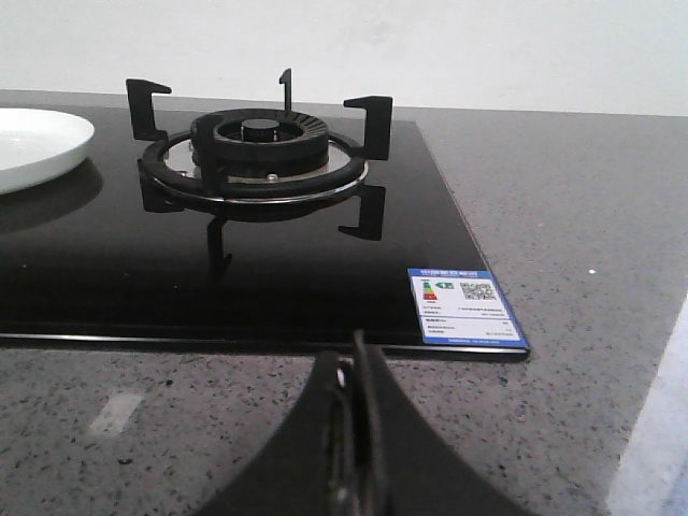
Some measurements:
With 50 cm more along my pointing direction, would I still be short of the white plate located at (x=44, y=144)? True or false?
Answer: false
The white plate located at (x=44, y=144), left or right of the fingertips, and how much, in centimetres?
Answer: left: 25.0 cm
